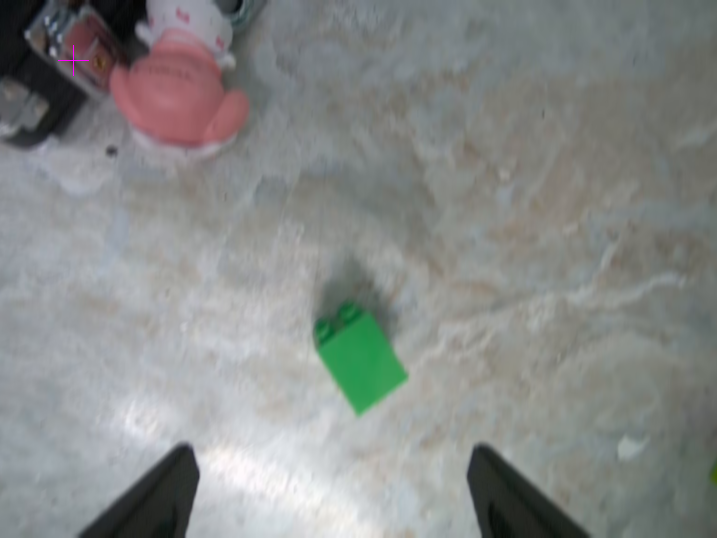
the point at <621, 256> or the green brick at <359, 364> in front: green brick at <359, 364>
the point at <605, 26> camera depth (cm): 21.1
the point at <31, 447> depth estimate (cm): 15.0
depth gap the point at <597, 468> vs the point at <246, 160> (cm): 5.0
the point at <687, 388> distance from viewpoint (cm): 23.2
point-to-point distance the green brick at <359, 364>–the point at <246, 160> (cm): 11.8
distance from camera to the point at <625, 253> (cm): 21.9
